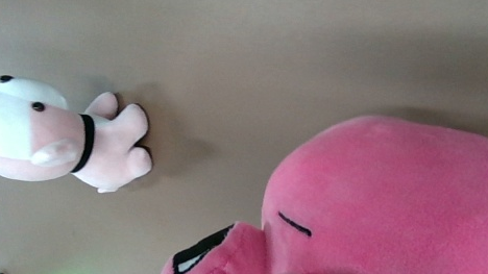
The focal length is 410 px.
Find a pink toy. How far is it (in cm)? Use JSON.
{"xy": [433, 249], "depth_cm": 16.9}
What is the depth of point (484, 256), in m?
0.169
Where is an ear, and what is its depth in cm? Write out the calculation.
Pixel: (65, 150)
Endpoints: (30, 159), (80, 148)
Size in pixels = sqrt((80 - 30)^2 + (159 - 148)^2) = 51 px
Real size ≈ 5.2 cm
Depth = focal length * real size / size in pixels = 410 * 5.2 / 51 = 41.8 cm
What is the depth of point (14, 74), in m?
0.666
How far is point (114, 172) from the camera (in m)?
0.509
